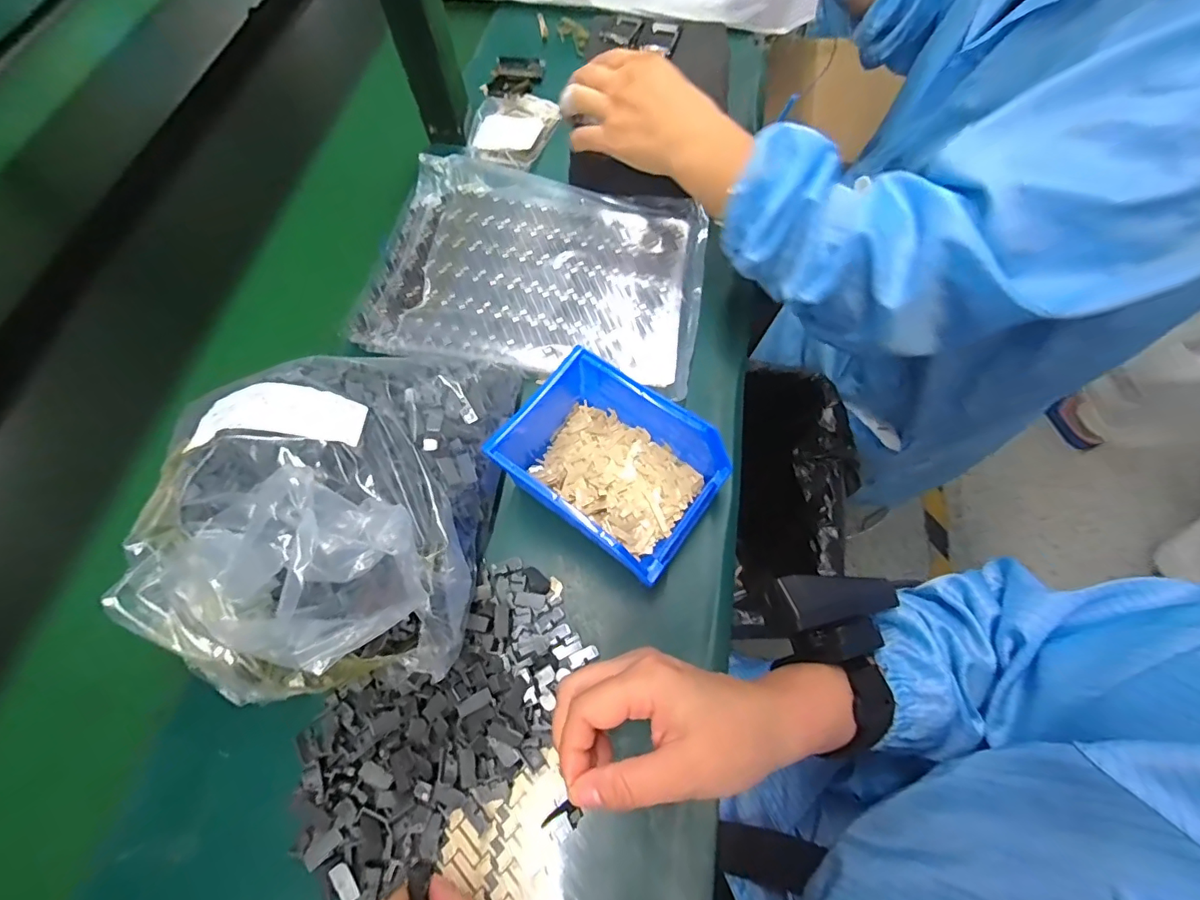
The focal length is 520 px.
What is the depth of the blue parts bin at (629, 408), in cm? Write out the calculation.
Opposite edges: (535, 393), (699, 522)
True size ≈ 14.8 cm
Apparent size = √((699 - 535)² + (522 - 393)²) = 209 px
Depth = focal length · true size / apparent size = 520 · 14.8 / 209 = 36.8 cm
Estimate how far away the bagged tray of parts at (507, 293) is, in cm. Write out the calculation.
Opposite edges: (381, 254), (701, 304)
True size ≈ 30.0 cm
Apparent size = √((701 - 381)² + (304 - 254)²) = 324 px
Depth = focal length · true size / apparent size = 520 · 30.0 / 324 = 48.1 cm
